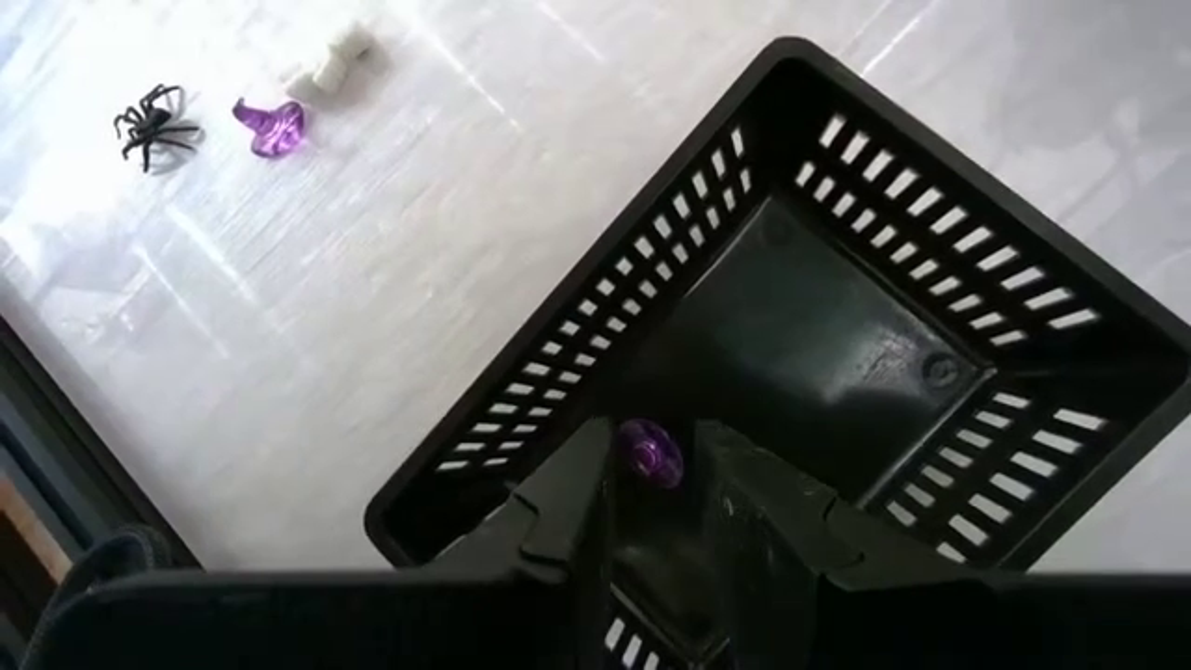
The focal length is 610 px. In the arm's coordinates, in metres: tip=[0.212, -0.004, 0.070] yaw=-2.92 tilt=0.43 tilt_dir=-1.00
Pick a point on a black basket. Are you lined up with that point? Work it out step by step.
Black basket: pixel (819, 354)
Spot straight below the gripper: (674, 416)
Error right in the image ≈ 0.043 m
Error up in the image ≈ 0.018 m
Image right, in the arm's axes = (cos(yaw), sin(yaw)) = (cos(-2.92), sin(-2.92)) = (-0.976, -0.220)
Image up, in the arm's axes = (-sin(yaw), cos(yaw)) = (0.220, -0.976)
Move = error right · image right + error up · image up = 0.043 · (-0.976, -0.220) + 0.018 · (0.220, -0.976) = (-0.038, -0.027) m
Target = tip + move = (0.212, -0.004) + (-0.038, -0.027) = (0.174, -0.031) m
Length of the move = √((-0.038)² + (-0.027)²) = 0.047 m
Lined up (within 0.02 m)? 0.047 ≥ 0.02, so no
